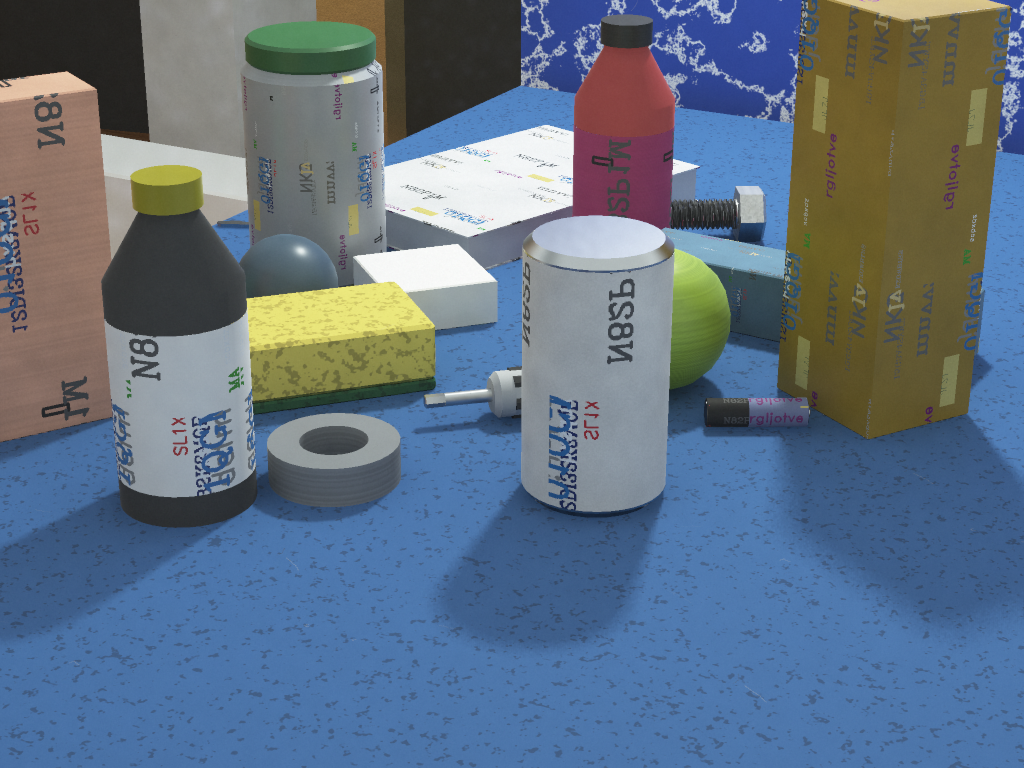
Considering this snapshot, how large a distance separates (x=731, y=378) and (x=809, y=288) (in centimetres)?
7.7

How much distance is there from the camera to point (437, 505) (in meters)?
0.84

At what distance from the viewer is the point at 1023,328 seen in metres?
1.05

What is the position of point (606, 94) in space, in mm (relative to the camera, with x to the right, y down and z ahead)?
(54, -166, 1074)

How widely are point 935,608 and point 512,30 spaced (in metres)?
3.50

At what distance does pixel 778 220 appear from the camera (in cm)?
122.5

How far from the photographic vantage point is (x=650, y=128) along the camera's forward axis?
1078 mm

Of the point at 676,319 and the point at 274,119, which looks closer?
the point at 676,319

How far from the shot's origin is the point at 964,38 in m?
0.85

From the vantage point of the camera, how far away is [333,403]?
3.114 feet

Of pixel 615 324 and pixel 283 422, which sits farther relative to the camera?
pixel 283 422

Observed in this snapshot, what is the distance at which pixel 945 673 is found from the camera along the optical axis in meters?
0.72

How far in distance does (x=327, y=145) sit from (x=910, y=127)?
1.148 feet

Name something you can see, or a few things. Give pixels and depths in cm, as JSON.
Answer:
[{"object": "battery", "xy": [756, 412], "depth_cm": 91.7}, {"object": "jar", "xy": [315, 138], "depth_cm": 105.3}]

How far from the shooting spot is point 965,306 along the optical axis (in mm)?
912

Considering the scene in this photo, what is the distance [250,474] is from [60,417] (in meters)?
0.13

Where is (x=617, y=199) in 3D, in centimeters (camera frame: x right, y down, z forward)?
(6.1, -10.7, 109.2)

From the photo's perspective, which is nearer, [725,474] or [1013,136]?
[725,474]
